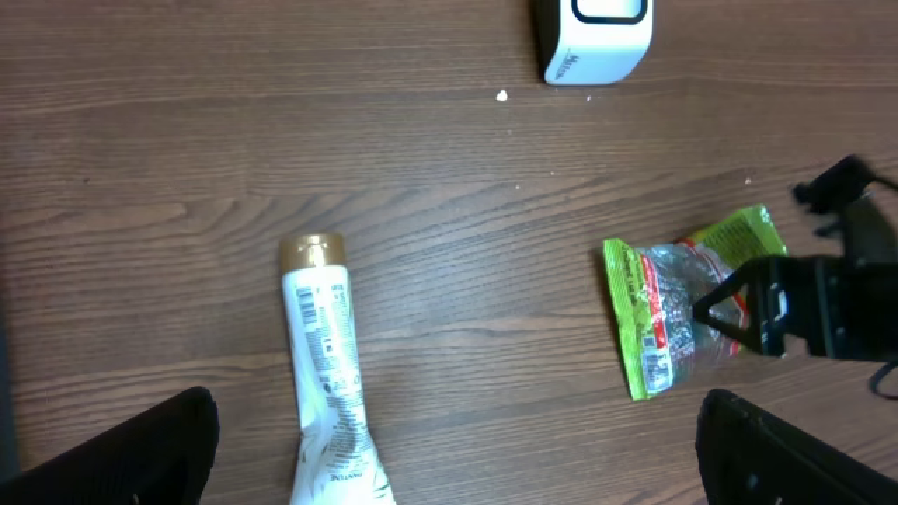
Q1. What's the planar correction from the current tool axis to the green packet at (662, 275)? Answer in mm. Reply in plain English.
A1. You'd move 182 mm right and 116 mm down.

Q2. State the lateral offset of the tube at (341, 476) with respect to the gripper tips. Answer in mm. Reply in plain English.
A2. Probably 73 mm left.

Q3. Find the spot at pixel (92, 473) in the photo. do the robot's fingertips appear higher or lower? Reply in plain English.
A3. The robot's fingertips are higher in the photo.

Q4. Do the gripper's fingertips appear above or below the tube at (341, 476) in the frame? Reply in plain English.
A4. The gripper's fingertips appear above the tube at (341, 476) in the frame.

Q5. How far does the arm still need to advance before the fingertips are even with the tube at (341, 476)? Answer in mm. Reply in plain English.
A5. About 137 mm.

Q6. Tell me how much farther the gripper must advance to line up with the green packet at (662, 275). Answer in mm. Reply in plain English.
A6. Approximately 272 mm.

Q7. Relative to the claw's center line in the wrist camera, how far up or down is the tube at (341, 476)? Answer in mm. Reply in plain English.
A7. Jog 196 mm down.

